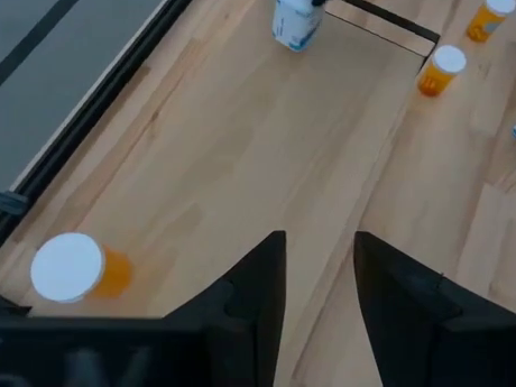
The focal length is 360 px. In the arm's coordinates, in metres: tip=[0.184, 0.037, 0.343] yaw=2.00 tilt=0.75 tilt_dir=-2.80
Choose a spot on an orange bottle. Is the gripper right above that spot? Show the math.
Orange bottle: pixel (72, 267)
Going straight down, the gripper lands at: (278, 319)
Offset right in the image ≈ -0.146 m
Offset up in the image ≈ 0.020 m
Image right, in the arm's axes = (cos(yaw), sin(yaw)) = (cos(2.00), sin(2.00)) = (-0.416, 0.909)
Image up, in the arm's axes = (-sin(yaw), cos(yaw)) = (-0.909, -0.416)
Move = offset right × image right + offset up × image up = -0.146 × (-0.416, 0.909) + 0.020 × (-0.909, -0.416) = (0.043, -0.141) m
Target = tip + move = (0.184, 0.037) + (0.043, -0.141) = (0.227, -0.104) m
Distance to move = √(0.043² + (-0.141)²) = 0.147 m
Lined up (within 0.02 m)? 0.147 ≥ 0.02, so no
